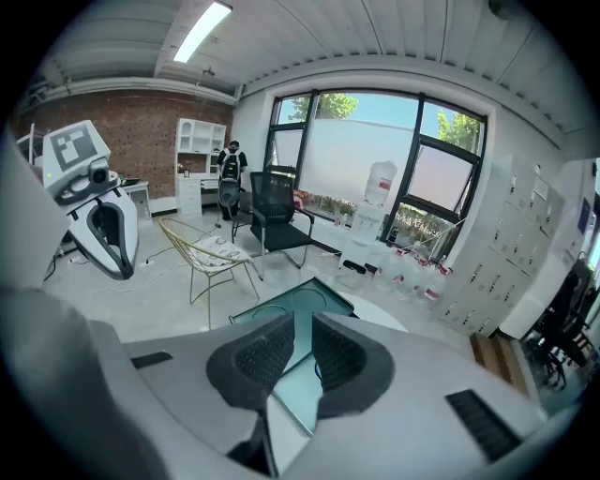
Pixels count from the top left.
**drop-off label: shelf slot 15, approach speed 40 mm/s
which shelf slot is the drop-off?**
slot 15

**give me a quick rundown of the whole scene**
It's a bright office-type room with a brick wall at the back, big windows and a pale floor. There's a black mesh chair, a yellow wire-frame chair, a water dispenser with empty-looking bottles beside it, and pale lockers on the right. Someone with a backpack stands near the white shelving at the back, and a white machine with a pixel-style face is on the left.

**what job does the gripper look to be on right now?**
It seems to be handling or lining up with a flat teal tray-like item near the round white table.

**How far back from the lens is the container @ [298, 313]? Roughly is fine. Say it as you would aloud.**
one foot

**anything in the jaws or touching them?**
A teal tray-like piece is right at the fingertips, but I can't tell if they're actually gripping it.

